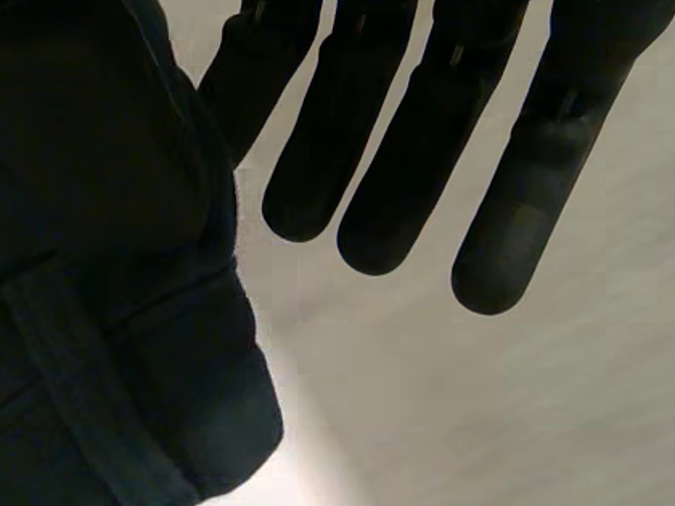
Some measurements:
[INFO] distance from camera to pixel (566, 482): 57 cm.
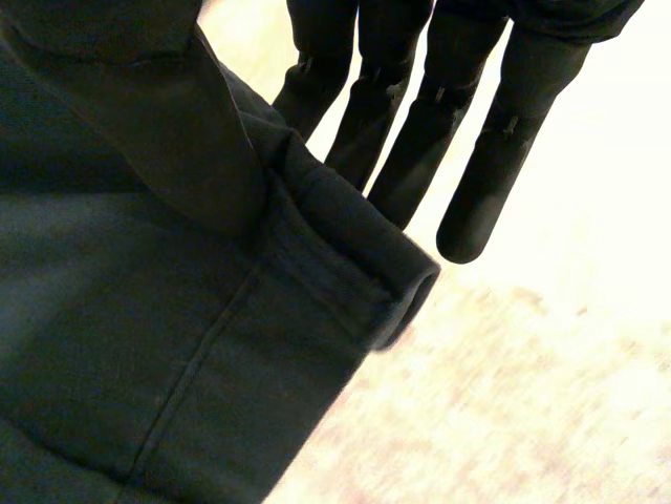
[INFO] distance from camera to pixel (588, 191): 62 cm.
